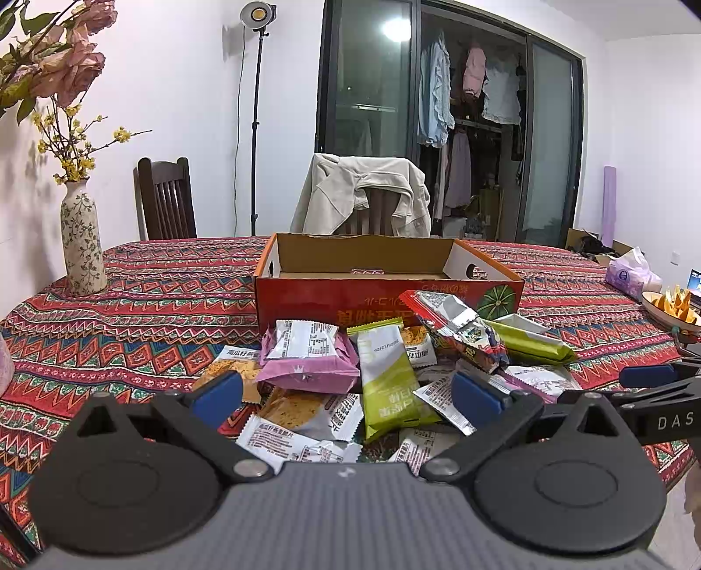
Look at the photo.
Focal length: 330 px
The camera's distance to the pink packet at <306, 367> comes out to 23.2 centimetres.
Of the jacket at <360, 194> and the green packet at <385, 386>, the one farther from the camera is the jacket.
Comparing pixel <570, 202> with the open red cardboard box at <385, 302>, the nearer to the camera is the open red cardboard box at <385, 302>.
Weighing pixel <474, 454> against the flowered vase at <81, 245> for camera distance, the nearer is pixel <474, 454>.
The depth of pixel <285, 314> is 34.9 centimetres.
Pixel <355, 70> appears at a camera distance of 186.8 centimetres.
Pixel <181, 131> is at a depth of 105.4 centimetres.
